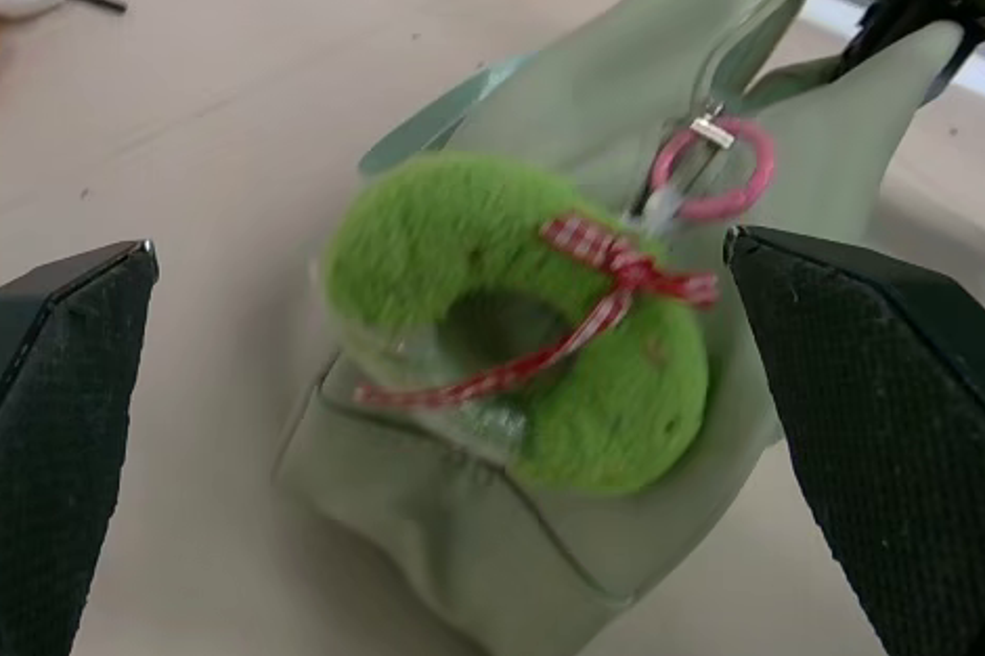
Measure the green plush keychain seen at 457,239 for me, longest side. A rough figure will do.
8 cm
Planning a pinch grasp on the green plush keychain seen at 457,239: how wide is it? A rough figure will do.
5 cm
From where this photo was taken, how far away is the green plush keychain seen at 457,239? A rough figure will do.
15 cm
